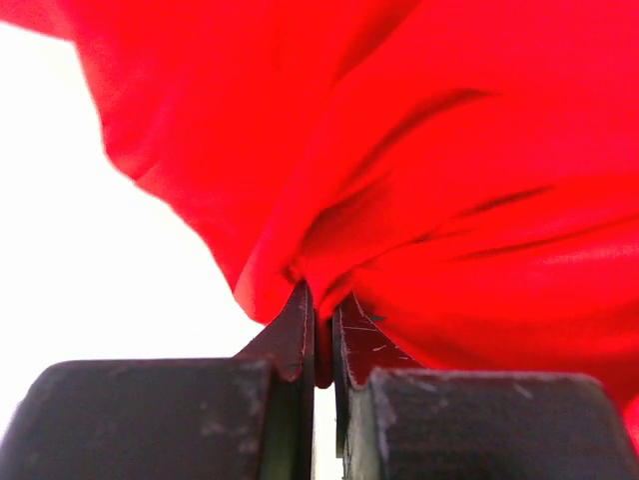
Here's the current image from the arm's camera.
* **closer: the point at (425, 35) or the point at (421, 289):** The point at (425, 35)
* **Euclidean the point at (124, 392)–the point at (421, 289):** 12.0 centimetres
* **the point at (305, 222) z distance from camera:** 13.5 centimetres
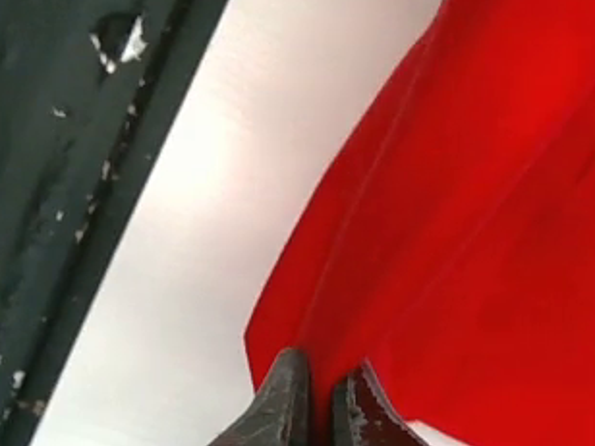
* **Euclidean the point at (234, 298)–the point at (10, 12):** 12.1 centimetres
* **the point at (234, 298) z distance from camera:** 28.0 centimetres
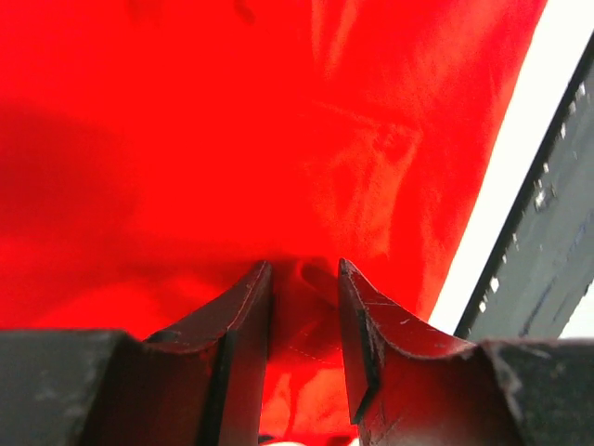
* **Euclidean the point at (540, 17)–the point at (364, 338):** 18.9 centimetres
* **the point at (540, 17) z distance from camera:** 17.4 centimetres
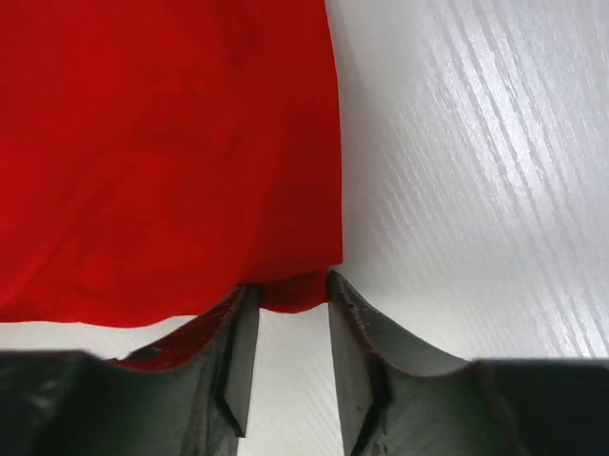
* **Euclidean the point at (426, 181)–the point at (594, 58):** 5.6 centimetres
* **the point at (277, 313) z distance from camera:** 16.2 centimetres
